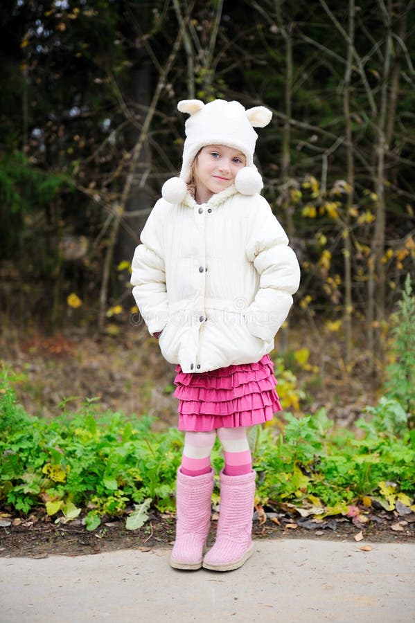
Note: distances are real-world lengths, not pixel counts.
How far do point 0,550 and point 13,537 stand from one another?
0.39 feet

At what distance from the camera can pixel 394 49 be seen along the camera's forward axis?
726cm

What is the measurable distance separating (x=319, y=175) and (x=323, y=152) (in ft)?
1.32

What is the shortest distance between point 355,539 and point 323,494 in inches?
15.1

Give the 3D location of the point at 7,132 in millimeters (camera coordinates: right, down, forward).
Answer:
(-2663, -2382, 8602)

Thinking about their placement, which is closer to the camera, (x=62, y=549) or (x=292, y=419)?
(x=62, y=549)

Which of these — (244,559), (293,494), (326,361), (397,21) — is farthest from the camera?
(326,361)

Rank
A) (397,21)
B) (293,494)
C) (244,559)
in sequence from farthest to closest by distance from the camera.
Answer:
(397,21)
(293,494)
(244,559)

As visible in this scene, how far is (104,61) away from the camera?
812cm

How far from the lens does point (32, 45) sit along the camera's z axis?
27.5 feet

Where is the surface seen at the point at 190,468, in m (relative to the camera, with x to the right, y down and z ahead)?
(-0.08, 0.71, 2.91)

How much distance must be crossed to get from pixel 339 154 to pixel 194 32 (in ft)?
10.6

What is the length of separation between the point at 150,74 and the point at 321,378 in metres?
4.93

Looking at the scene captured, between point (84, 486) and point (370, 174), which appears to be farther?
point (370, 174)

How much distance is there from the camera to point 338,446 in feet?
14.0

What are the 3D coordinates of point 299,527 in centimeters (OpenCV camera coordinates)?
(46, 108, 325)

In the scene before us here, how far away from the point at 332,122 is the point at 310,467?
4.68 m

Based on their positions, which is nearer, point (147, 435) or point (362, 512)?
point (362, 512)

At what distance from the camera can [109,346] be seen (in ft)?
29.2

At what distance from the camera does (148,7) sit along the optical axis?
8.57 m

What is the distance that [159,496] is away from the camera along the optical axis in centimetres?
341

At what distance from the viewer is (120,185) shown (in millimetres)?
9523

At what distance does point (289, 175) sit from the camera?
7672 mm
